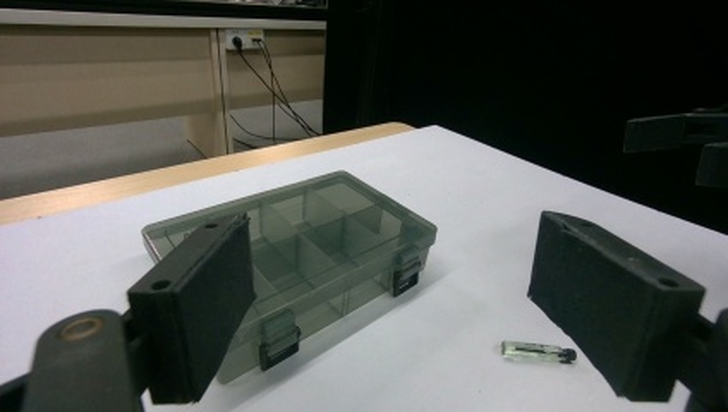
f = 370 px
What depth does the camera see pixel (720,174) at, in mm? 200
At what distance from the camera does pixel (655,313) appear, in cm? 6.1
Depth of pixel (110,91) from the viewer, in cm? 138.0
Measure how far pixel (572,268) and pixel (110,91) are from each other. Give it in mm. 1690
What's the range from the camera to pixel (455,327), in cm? 28.8
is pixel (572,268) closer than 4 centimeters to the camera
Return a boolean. False
